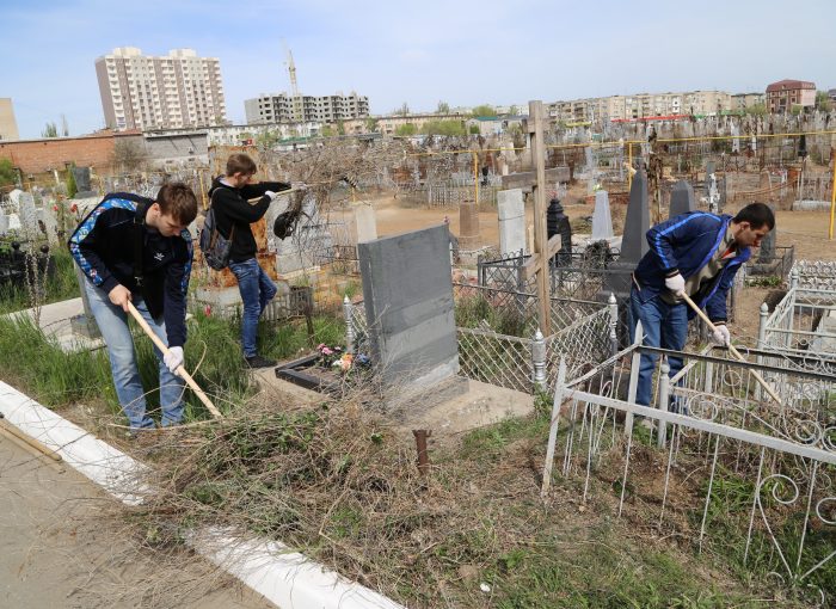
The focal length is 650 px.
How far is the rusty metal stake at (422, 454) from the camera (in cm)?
303.7
